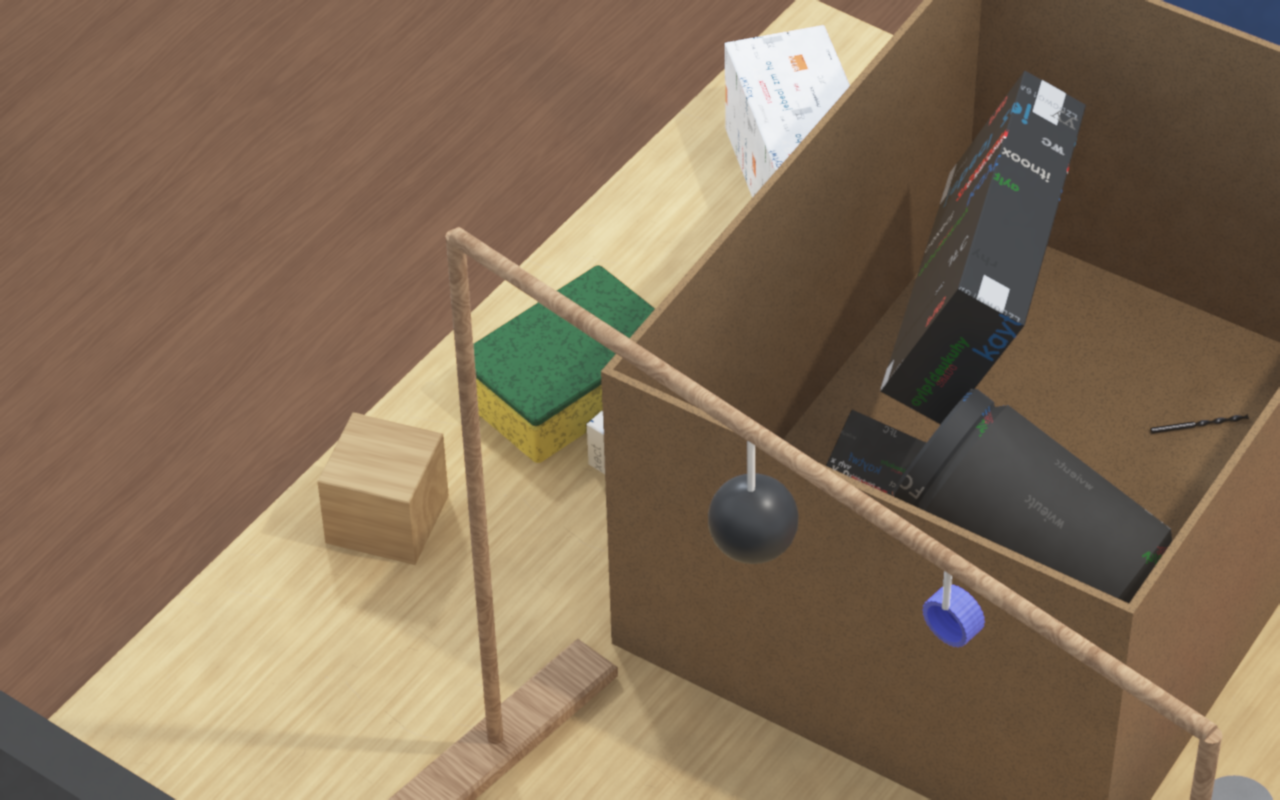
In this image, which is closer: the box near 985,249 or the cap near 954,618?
the cap
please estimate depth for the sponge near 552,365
2.04 m
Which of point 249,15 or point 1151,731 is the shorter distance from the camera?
point 1151,731
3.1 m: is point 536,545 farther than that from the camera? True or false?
false
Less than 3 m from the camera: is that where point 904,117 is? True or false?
true
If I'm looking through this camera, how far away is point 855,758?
1.89 m
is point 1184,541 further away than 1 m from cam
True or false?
true
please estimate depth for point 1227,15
2.40 m
